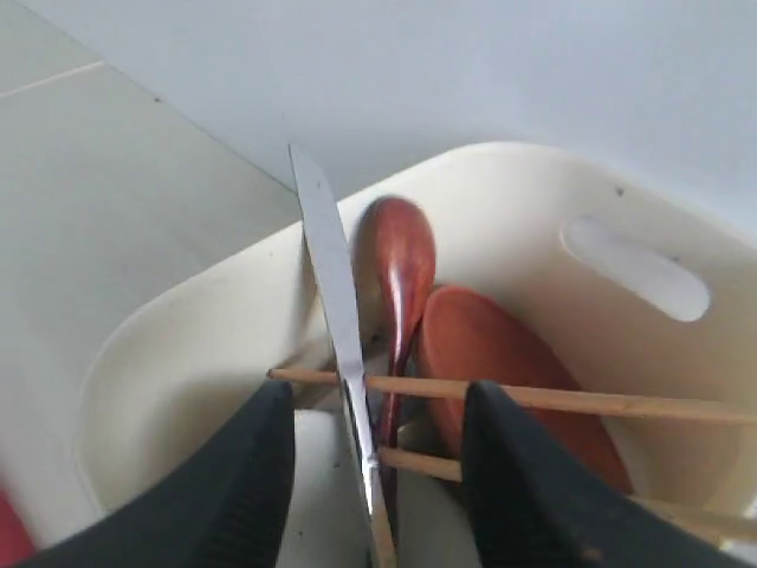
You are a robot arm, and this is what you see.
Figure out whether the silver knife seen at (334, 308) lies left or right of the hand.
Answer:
left
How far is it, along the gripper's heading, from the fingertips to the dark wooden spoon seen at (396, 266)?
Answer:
around 138 millimetres
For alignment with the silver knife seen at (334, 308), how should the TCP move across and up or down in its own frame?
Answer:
left 17 millimetres, then down 27 millimetres
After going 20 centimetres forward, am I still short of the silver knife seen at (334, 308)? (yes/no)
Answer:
no
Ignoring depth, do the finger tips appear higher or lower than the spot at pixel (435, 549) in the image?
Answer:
higher
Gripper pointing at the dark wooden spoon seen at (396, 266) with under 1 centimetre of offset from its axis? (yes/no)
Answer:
no
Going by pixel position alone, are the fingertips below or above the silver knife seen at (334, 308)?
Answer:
below
